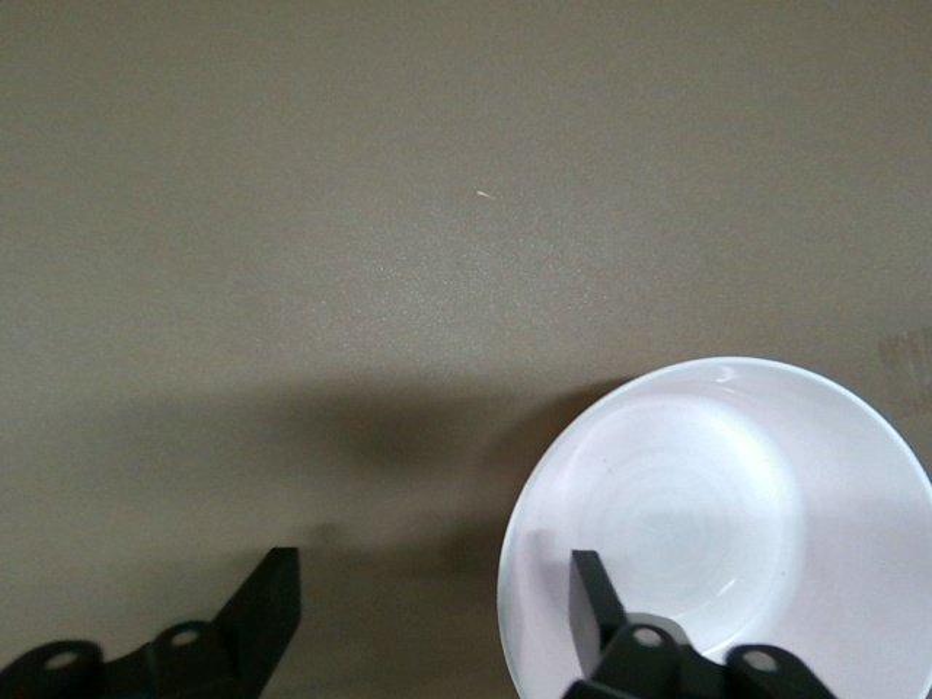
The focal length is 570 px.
Q: I'd like to know the vertical offset, gripper frame, from my fingers' line to the white bowl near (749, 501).
A: 1.2 centimeters up
Q: State the lateral offset of the white bowl with respect to the gripper tips.
A: 10.3 centimeters to the right
Q: How far is the white bowl in front of your fingers, counting only the direction they point?
A: 2.4 centimeters
